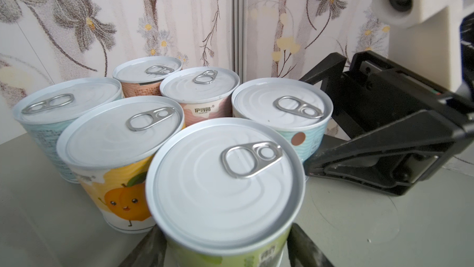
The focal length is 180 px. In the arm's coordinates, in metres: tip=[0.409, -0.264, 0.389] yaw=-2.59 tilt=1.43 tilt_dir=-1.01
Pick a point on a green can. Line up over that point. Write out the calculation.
Green can: pixel (225, 183)
Spot straight below the gripper: (225, 229)
Offset right in the picture ≈ 0.002 m
Offset up in the picture ≈ 0.003 m
Picture right, in the arm's axes = (cos(yaw), sin(yaw)) = (cos(-2.59), sin(-2.59)) = (-0.852, -0.524)
Picture up, in the arm's axes = (-sin(yaw), cos(yaw)) = (0.524, -0.852)
Move = offset right × picture right + offset up × picture up = 0.002 × (-0.852, -0.524) + 0.003 × (0.524, -0.852) = (0.000, -0.004) m
New position = tip + move = (0.409, -0.264) + (0.000, -0.004) = (0.409, -0.268) m
Length of the move = √(0.000² + (-0.004)²) = 0.004 m
Lined up before the move (within 0.02 m)? 0.004 < 0.02, so yes
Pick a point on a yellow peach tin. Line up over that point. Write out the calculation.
Yellow peach tin: pixel (109, 144)
Spot straight below the gripper: (225, 229)
Offset right in the picture ≈ -0.065 m
Offset up in the picture ≈ 0.032 m
Picture right, in the arm's axes = (cos(yaw), sin(yaw)) = (cos(-2.59), sin(-2.59)) = (-0.852, -0.524)
Picture up, in the arm's axes = (-sin(yaw), cos(yaw)) = (0.524, -0.852)
Move = offset right × picture right + offset up × picture up = -0.065 × (-0.852, -0.524) + 0.032 × (0.524, -0.852) = (0.072, 0.007) m
New position = tip + move = (0.409, -0.264) + (0.072, 0.007) = (0.481, -0.257) m
Length of the move = √(0.072² + 0.007²) = 0.072 m
Lined up before the move (within 0.02 m)? 0.072 ≥ 0.02, so no
